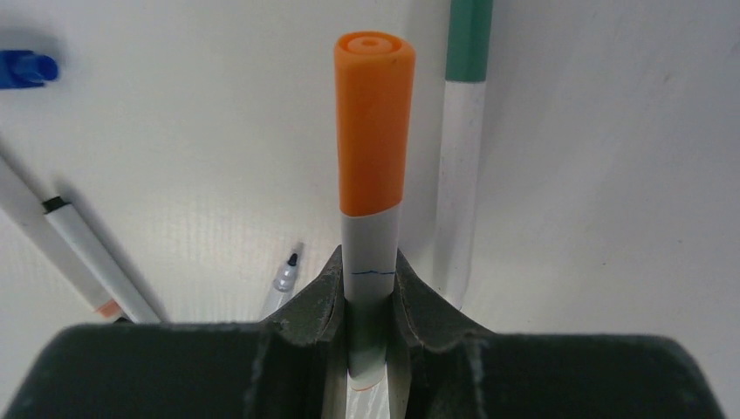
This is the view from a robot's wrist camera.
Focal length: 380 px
Can you see if the blue cap at pixel (29, 69) is left of the fingertips? Return a boolean.
True
I need the approach-axis distance from the fingertips to the blue cap at pixel (29, 69). Report lengths in centimeters.
Close to 3.8 centimeters.
Please report the distance between the fingertips and the orange cap at pixel (373, 56). Report lengths in centimeters.
approx 10.2 centimeters
